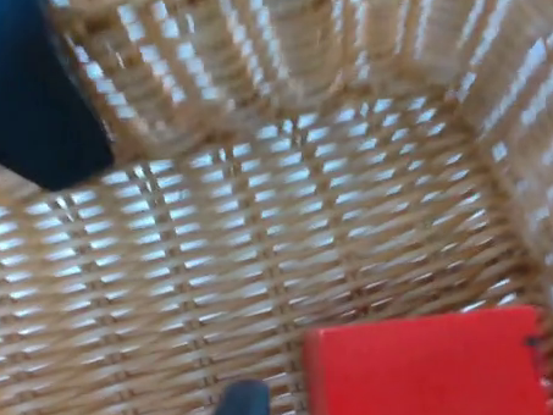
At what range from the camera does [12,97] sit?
6.86 inches

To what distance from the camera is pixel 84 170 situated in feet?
0.691

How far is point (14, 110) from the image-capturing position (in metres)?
0.178

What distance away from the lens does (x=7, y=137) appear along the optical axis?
186 millimetres

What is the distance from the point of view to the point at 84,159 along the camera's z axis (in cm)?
20.7

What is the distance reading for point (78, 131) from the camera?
0.198 m

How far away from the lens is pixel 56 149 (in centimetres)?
19.7
